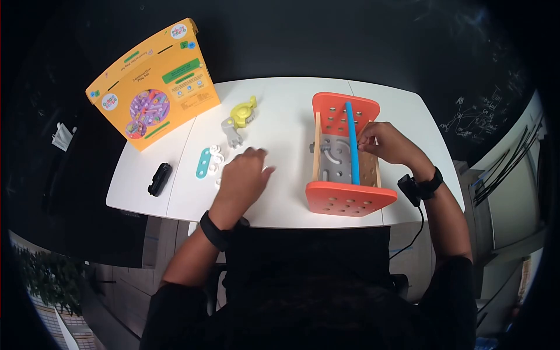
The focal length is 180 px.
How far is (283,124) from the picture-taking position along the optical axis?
0.542 m

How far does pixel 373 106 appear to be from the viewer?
36.9cm

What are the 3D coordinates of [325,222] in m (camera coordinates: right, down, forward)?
(0.111, 0.100, 0.400)

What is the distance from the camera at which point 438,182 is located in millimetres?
222

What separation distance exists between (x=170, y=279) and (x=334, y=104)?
0.544 metres

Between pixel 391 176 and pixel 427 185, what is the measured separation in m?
0.212

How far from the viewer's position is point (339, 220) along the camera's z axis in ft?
1.322

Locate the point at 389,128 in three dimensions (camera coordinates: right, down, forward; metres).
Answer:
(0.219, -0.101, 0.292)

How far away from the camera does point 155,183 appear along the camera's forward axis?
0.476 meters

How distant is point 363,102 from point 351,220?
289mm

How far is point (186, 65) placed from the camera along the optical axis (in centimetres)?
41.3

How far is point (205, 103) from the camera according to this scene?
57.5 centimetres

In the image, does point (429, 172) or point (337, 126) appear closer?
point (429, 172)

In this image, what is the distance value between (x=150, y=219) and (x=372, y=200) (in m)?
1.293

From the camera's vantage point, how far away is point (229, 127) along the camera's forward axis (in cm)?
50.7

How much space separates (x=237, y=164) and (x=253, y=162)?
30mm

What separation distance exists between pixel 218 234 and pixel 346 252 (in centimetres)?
31.3

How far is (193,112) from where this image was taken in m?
0.578

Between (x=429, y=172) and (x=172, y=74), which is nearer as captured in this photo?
(x=429, y=172)

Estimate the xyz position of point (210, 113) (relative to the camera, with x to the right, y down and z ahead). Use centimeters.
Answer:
(-24.7, -24.1, 59.1)
